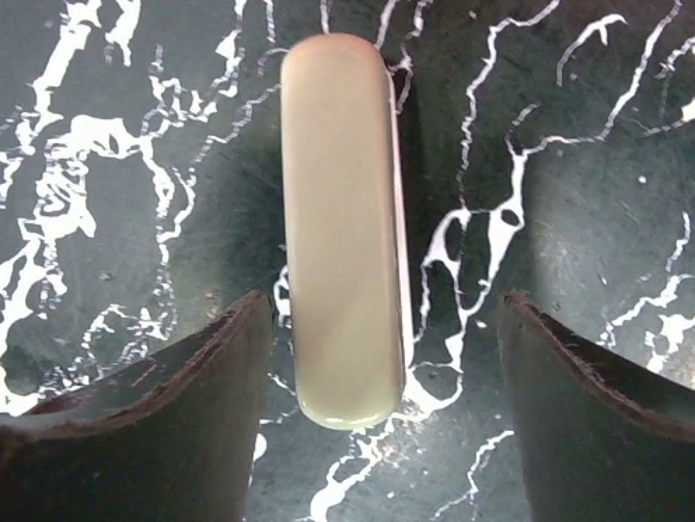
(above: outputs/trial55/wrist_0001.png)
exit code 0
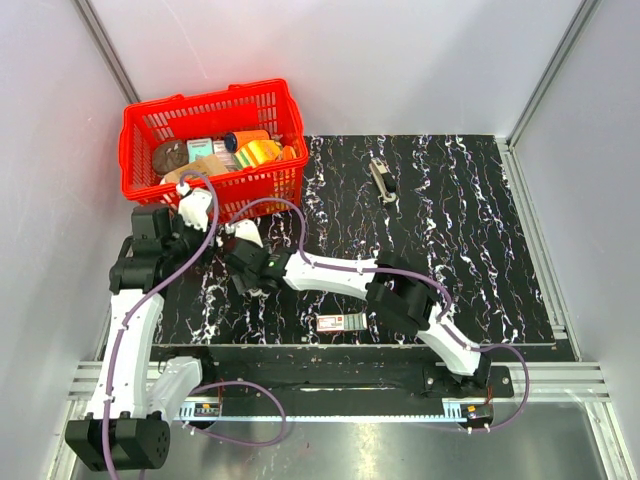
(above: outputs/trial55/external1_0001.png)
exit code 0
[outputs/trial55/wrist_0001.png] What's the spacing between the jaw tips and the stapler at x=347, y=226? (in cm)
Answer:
Distance from the claw tips to the stapler at x=347, y=226 is estimated at 2.6cm.
